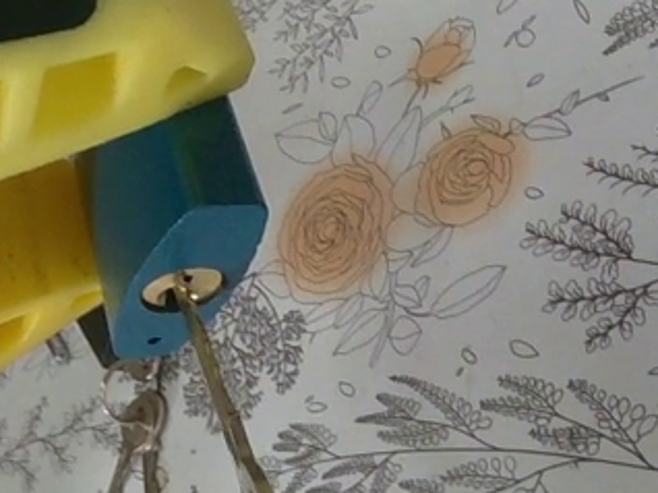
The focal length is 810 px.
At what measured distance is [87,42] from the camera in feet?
0.231

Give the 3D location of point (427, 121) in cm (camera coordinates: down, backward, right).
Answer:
(-3.3, -21.8, 2.6)

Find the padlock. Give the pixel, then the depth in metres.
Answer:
(178, 220), 0.088 metres

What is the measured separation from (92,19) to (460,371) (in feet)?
0.449

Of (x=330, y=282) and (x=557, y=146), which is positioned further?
(x=330, y=282)

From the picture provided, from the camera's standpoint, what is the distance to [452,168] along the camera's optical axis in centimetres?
20.8

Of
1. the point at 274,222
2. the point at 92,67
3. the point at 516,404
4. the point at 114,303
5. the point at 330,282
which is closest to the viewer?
the point at 92,67

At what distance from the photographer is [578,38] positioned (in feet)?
0.647

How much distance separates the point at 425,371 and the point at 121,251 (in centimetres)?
10.9

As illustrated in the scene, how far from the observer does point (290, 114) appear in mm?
254

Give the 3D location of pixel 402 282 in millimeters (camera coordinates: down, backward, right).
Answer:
(9, -205, 18)

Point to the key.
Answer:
(226, 427)

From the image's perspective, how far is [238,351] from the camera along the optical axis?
23.3cm

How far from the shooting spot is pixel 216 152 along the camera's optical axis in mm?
92

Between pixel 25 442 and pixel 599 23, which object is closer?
pixel 599 23

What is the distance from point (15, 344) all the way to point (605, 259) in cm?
12.0

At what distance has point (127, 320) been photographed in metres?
0.102

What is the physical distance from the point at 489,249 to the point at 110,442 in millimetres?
141

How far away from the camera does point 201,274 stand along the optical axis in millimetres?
100
